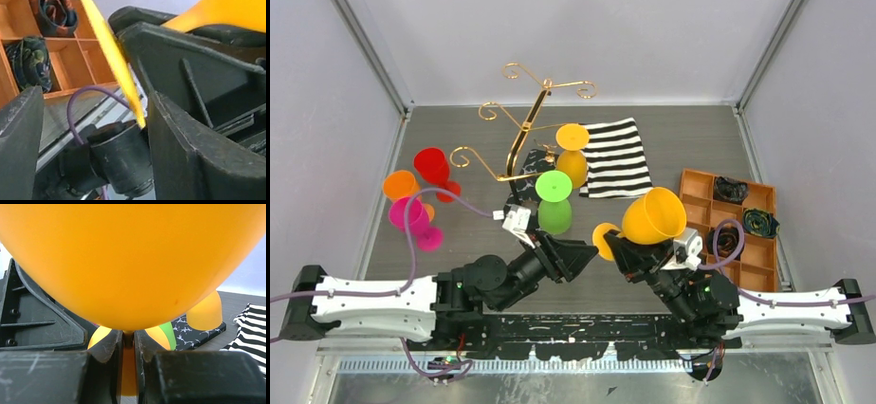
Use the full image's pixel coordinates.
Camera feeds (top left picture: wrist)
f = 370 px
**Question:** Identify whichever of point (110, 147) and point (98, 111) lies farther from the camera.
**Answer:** point (98, 111)

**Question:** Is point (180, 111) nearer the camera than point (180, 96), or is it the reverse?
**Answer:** point (180, 111)

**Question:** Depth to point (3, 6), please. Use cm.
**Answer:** 53 cm

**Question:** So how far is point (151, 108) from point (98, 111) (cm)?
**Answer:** 51 cm

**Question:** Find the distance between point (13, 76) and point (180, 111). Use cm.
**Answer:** 37 cm

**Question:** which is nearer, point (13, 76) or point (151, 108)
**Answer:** point (151, 108)

